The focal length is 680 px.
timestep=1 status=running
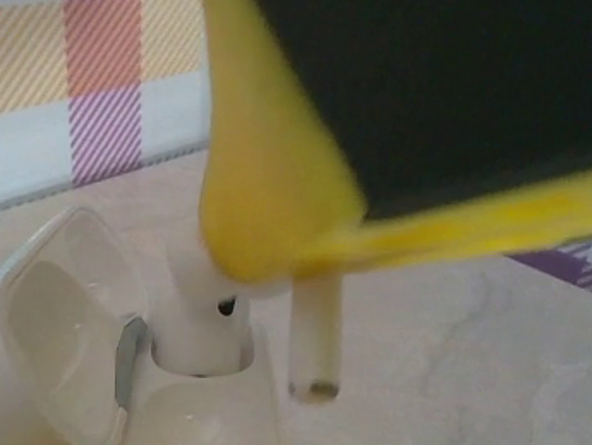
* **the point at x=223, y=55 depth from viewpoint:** 0.066 m.
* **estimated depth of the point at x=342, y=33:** 0.055 m.
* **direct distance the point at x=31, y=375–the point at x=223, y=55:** 0.036 m.
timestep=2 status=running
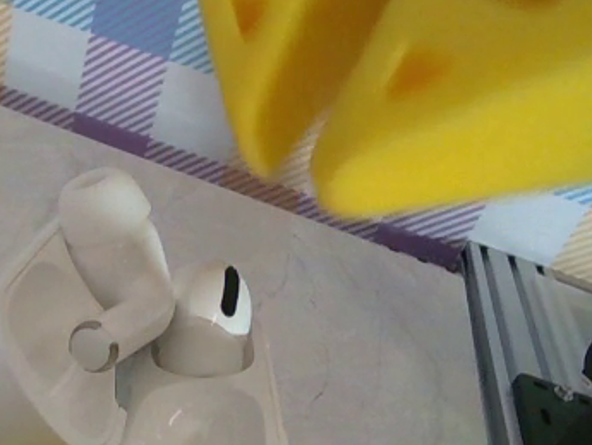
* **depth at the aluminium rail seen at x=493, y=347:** 0.567 m.
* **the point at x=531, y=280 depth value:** 0.698 m.
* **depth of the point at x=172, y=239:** 0.543 m.
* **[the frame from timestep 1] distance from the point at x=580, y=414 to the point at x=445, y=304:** 0.121 m.
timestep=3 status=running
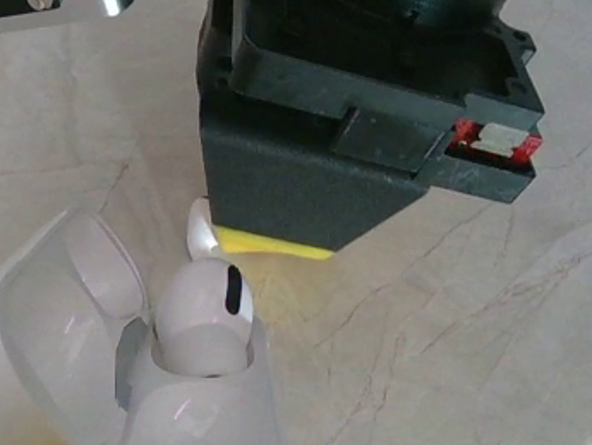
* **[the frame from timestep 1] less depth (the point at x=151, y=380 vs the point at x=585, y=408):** The point at x=151, y=380.
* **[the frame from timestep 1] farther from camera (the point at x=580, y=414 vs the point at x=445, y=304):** The point at x=445, y=304.
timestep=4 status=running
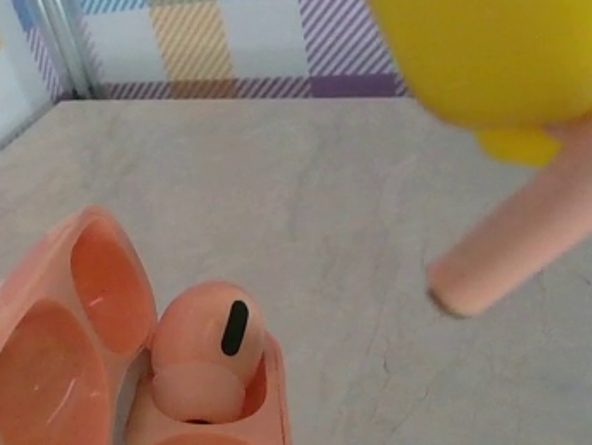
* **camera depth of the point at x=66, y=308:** 0.071 m.
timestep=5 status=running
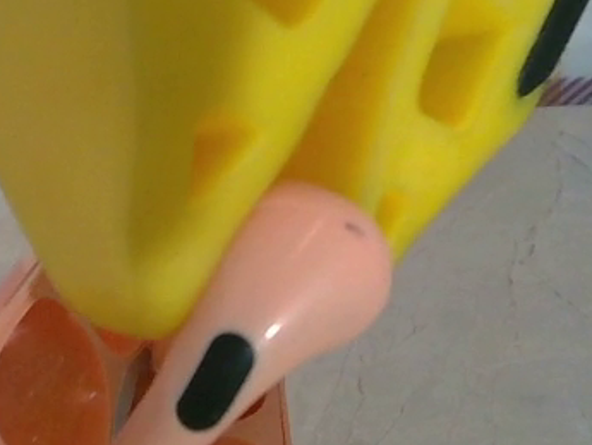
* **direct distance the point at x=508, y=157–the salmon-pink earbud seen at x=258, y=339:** 0.499 m.
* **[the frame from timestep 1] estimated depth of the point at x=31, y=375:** 0.059 m.
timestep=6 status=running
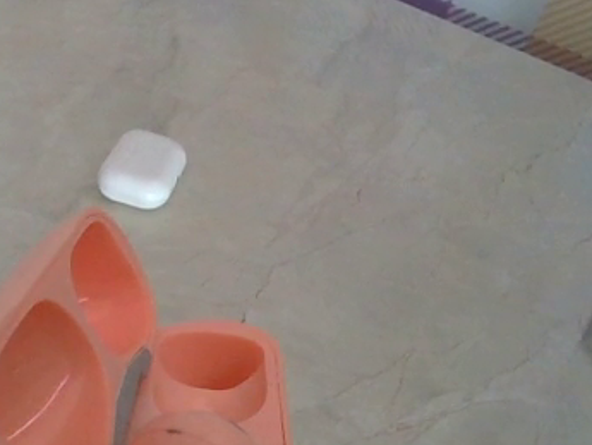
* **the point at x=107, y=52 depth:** 0.518 m.
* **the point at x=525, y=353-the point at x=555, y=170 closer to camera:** The point at x=525, y=353.
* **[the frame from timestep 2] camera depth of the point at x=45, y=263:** 0.078 m.
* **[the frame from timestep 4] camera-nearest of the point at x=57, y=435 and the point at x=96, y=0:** The point at x=57, y=435.
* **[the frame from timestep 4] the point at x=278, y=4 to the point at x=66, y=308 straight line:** 0.658 m.
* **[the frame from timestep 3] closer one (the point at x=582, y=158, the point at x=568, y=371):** The point at x=568, y=371.
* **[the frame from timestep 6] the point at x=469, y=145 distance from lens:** 0.523 m.
